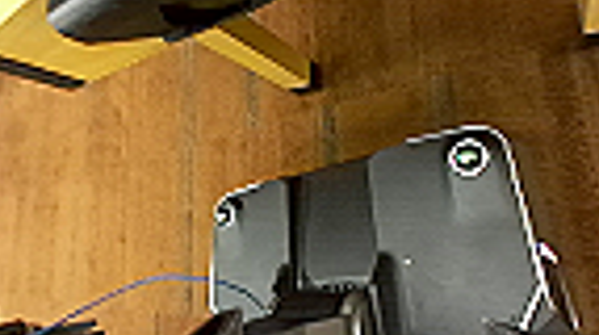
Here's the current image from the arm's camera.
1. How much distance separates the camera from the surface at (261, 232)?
Approx. 793 millimetres
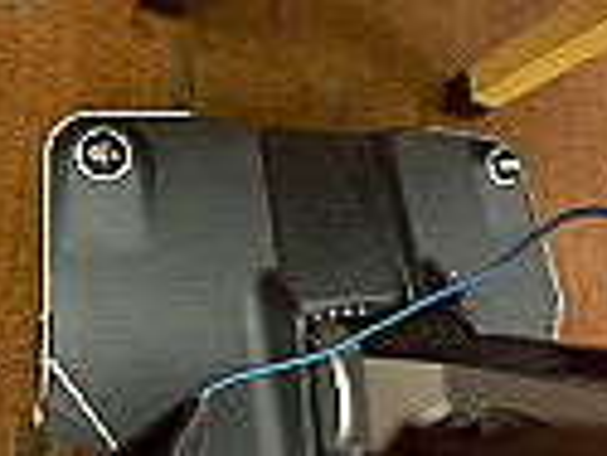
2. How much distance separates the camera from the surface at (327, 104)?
Approx. 908 millimetres
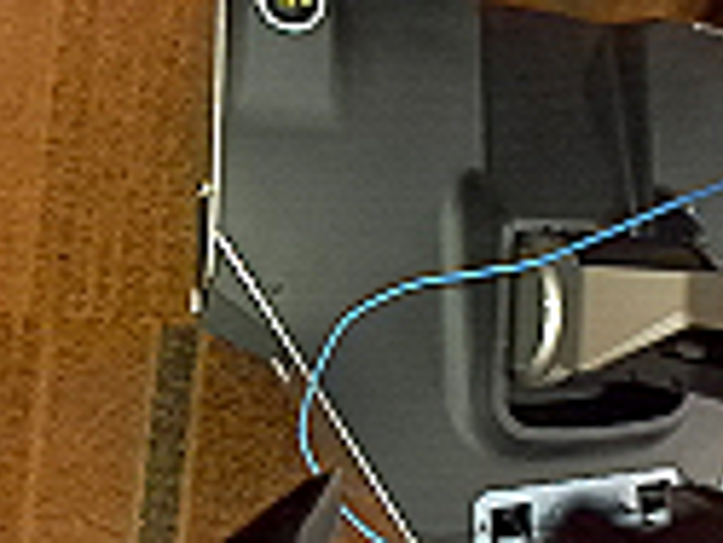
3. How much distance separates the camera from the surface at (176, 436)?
Approx. 699 millimetres
